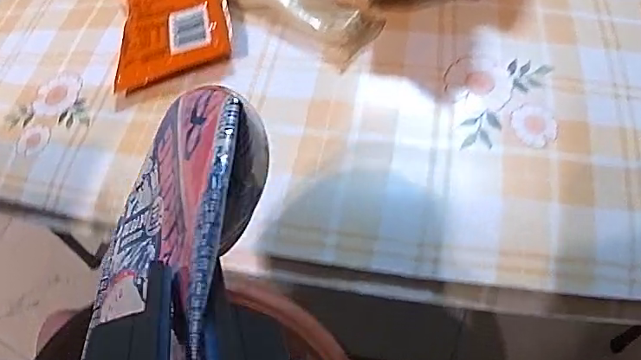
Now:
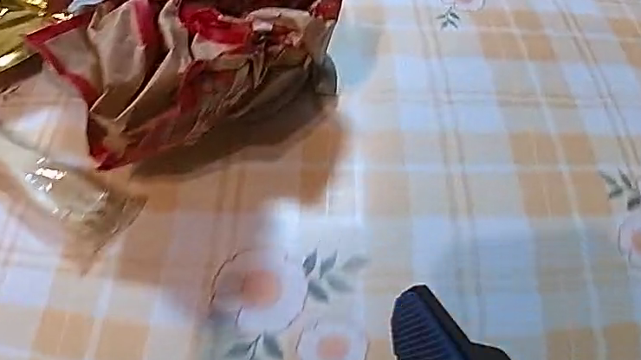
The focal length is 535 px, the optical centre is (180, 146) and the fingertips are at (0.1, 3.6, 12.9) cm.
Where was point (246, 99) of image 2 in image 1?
out of view
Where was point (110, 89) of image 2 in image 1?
out of view
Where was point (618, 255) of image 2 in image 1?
out of view
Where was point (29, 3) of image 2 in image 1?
out of view
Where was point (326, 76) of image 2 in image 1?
out of view
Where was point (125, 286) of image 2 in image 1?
[377, 79]
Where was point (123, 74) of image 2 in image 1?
out of view
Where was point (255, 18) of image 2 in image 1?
out of view
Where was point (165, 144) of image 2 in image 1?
out of view
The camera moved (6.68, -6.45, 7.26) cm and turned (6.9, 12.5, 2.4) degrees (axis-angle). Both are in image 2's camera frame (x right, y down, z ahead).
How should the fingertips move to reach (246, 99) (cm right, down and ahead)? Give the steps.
In image 1: out of view, so can't triangulate
Depth by eye ≈ 23.2 cm
Right of the camera = (x - centre x) * depth / focal length = (246 - 180) * 23.2 / 535 = 2.9 cm
Down from the camera = (y - centre y) * depth / focal length = (99 - 146) * 23.2 / 535 = -2.0 cm
From the fingertips = (right, down, depth) - fingertips = (2.9, -2.0, 23.2) - (0.1, 3.6, 12.9) = (2.8, -5.6, 10.3) cm
Would closing now pinch that exact spot? no
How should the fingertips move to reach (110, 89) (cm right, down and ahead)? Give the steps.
In image 1: out of view, so can't triangulate
Depth by eye ≈ 21.2 cm
Right of the camera = (x - centre x) * depth / focal length = (110 - 180) * 21.2 / 535 = -2.8 cm
Down from the camera = (y - centre y) * depth / focal length = (89 - 146) * 21.2 / 535 = -2.3 cm
From the fingertips = (right, down, depth) - fingertips = (-2.8, -2.3, 21.2) - (0.1, 3.6, 12.9) = (-2.9, -5.9, 8.3) cm
Would closing now pinch that exact spot? no
